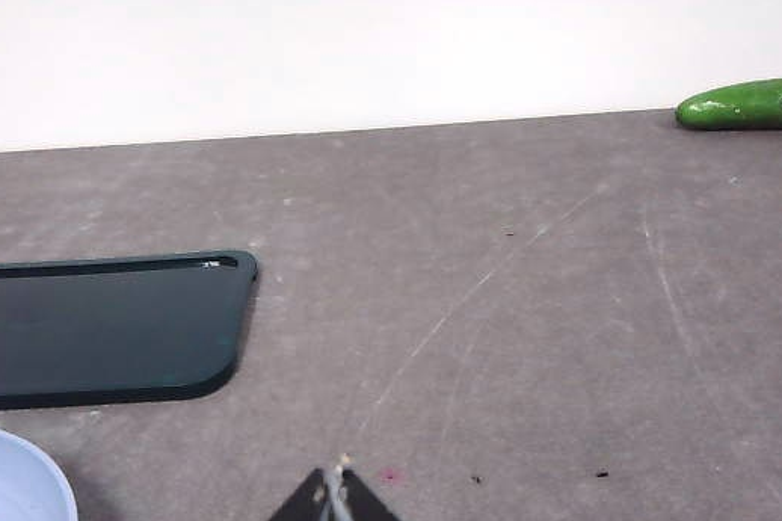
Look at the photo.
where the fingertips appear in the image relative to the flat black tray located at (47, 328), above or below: below
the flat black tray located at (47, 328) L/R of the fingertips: left
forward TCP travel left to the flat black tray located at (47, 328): 0.277 metres
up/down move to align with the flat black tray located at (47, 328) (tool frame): down 0.063 metres
